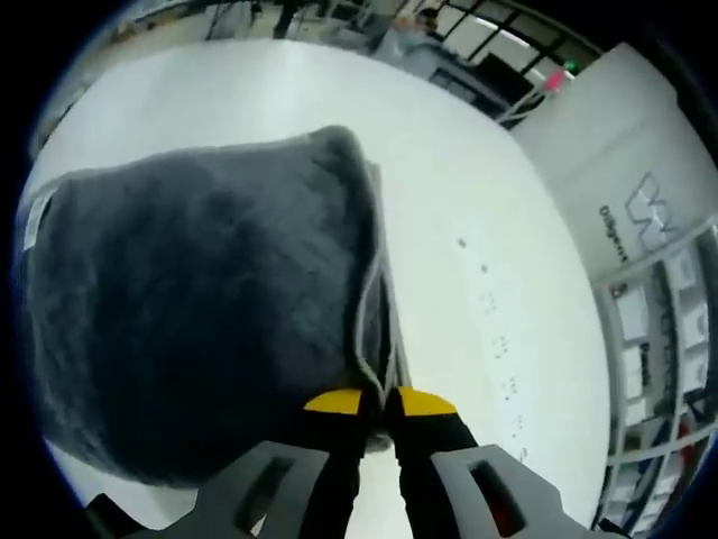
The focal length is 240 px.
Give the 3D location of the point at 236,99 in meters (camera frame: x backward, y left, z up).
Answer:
(-0.155, 0.137, 0.181)

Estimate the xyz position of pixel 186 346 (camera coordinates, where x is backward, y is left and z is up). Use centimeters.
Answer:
(-8.1, 8.5, -3.0)

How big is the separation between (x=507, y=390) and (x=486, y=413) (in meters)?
0.04

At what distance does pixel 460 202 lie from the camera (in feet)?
0.78

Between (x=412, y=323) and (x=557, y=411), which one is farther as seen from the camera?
(x=557, y=411)

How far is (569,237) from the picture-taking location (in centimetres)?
49.9

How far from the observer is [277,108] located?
17.3 centimetres

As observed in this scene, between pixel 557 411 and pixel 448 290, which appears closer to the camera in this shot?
pixel 448 290

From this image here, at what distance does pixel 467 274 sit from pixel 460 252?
0.02 metres

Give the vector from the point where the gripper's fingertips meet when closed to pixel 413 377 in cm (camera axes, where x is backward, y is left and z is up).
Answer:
(-1.3, -1.3, -0.6)

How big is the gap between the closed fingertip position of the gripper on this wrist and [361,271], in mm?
63

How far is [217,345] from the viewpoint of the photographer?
3.48 inches

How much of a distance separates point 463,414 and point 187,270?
196 mm

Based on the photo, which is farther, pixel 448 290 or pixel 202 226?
pixel 448 290

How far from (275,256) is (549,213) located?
1.969 feet

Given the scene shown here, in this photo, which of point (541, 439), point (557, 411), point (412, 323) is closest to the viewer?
point (412, 323)

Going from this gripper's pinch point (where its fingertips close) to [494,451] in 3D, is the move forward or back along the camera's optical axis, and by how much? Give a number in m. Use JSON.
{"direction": "back", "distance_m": 0.074}

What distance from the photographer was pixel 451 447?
0.199 feet

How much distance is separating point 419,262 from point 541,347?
198mm

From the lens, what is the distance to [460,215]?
22.9cm

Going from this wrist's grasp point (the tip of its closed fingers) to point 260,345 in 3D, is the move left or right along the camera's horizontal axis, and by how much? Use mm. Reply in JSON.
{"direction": "left", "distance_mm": 63}

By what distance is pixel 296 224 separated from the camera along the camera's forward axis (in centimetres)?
12.5

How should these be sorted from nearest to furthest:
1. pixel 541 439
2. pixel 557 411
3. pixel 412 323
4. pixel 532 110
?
1. pixel 412 323
2. pixel 541 439
3. pixel 557 411
4. pixel 532 110

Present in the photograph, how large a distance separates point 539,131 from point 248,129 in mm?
2554

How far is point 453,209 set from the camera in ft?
0.74

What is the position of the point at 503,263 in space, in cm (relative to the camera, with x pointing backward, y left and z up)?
(-23.8, -14.4, 1.9)

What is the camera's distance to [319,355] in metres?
0.11
